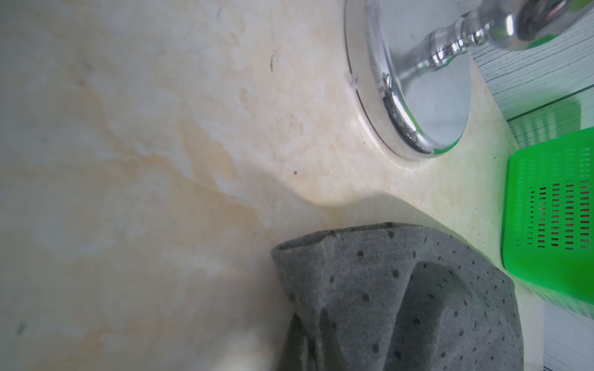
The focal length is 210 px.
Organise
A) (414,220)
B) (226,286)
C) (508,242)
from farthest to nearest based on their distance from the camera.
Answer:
(508,242), (414,220), (226,286)

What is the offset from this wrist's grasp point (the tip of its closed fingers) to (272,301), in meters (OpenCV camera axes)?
(-0.014, -0.002, 0.003)

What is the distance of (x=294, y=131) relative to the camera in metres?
0.108

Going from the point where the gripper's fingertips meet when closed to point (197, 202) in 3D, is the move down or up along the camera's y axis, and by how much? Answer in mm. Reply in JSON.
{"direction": "up", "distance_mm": 47}

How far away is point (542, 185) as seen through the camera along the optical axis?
30.0cm

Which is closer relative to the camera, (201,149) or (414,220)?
(201,149)

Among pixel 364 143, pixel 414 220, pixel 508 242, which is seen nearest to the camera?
pixel 364 143

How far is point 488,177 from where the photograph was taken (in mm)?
303

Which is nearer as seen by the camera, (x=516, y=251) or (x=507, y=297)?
(x=507, y=297)

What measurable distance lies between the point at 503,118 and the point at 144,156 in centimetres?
49.1

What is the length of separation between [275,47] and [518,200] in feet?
1.353

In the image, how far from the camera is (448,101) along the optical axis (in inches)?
6.64

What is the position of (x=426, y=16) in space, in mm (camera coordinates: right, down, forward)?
(90, -119, 149)

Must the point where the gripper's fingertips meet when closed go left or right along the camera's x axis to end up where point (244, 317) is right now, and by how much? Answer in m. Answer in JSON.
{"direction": "left", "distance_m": 0.025}

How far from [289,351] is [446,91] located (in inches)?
7.82

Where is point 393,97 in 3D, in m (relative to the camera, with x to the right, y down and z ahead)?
(0.057, -0.056, 0.129)

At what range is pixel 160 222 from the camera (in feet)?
0.242

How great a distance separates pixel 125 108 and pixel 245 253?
6.5 cm

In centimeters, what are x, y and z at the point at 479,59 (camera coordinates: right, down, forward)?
(21.9, -15.4, 25.5)

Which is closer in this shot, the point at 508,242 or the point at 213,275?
the point at 213,275

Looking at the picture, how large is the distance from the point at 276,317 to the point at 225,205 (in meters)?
0.055

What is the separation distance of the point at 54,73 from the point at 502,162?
49.2cm

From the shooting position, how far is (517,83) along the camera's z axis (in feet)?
0.908

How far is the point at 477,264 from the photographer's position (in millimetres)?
212

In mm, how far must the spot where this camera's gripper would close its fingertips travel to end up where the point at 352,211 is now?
62

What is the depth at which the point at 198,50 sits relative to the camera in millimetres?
82

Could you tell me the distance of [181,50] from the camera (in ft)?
0.259
